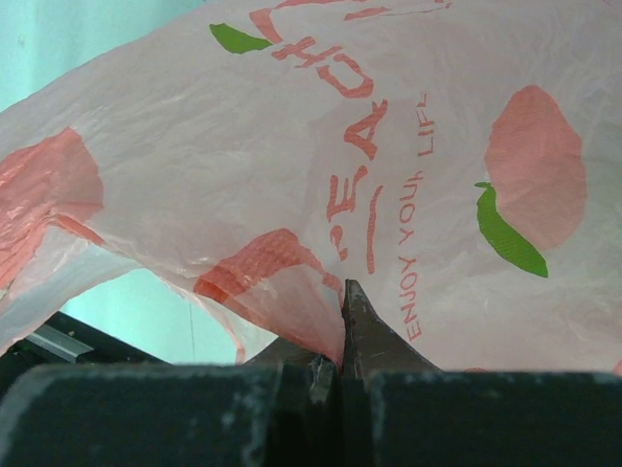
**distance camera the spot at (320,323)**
It's about 10.2cm away.

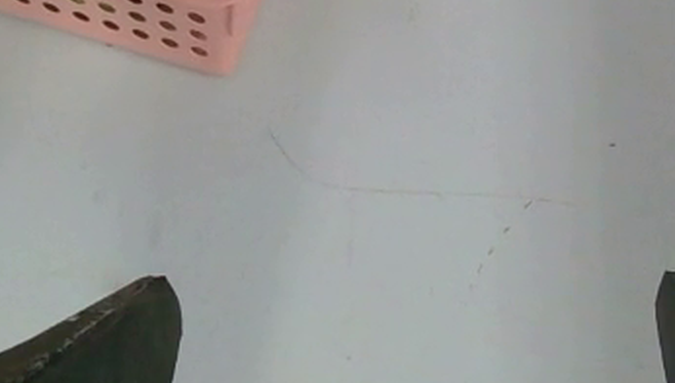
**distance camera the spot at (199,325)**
It's about 39.0cm away.

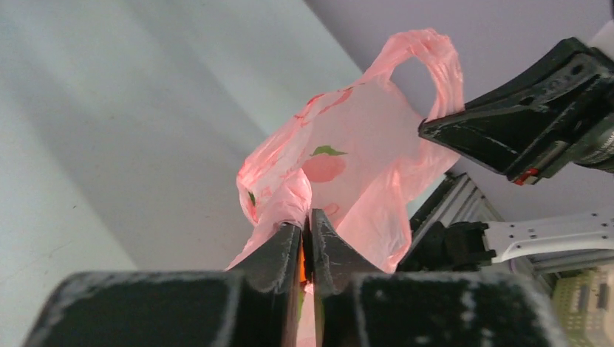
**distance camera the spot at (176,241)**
It's about 46.0cm away.

